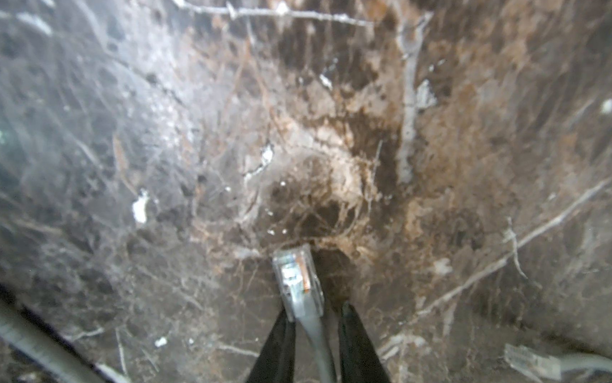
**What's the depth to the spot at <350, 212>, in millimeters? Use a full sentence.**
In this image, the depth of the spot at <350, 212> is roughly 78 mm.

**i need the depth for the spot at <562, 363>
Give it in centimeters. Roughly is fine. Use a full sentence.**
Seen from the camera, the spot at <562, 363> lies at a depth of 12 cm.

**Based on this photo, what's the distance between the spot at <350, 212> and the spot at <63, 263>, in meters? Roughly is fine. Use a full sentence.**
The actual distance between the spot at <350, 212> and the spot at <63, 263> is close to 0.09 m.

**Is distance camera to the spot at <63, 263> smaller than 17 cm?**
Yes

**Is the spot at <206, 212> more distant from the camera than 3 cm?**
Yes

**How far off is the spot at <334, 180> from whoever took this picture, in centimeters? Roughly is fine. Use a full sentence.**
The camera is separated from the spot at <334, 180> by 7 cm.

